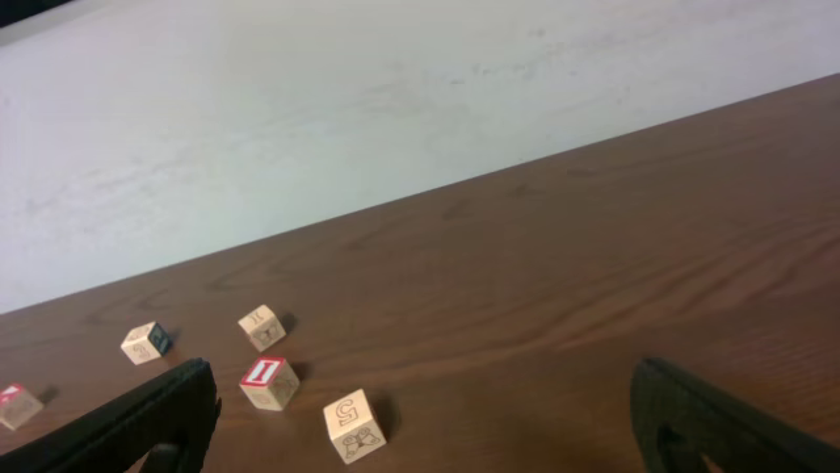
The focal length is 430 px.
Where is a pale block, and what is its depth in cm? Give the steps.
Position in the image: (147, 342)
Endpoints: (139, 328), (151, 359)
Span in the image = √((151 - 139)² + (359 - 328)²) = 33 px
Actual span ≈ 3.7 cm
Depth = focal length × actual span / span in the image = 430 × 3.7 / 33 = 48.2 cm
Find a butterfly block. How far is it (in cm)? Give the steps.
Position in the image: (260, 326)
Endpoints: (251, 311), (274, 344)
Span in the image = √((274 - 251)² + (344 - 311)²) = 40 px
Actual span ≈ 3.9 cm
Depth = focal length × actual span / span in the image = 430 × 3.9 / 40 = 41.9 cm
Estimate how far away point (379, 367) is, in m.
0.36
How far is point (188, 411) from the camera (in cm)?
8.7
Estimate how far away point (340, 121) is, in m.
0.60
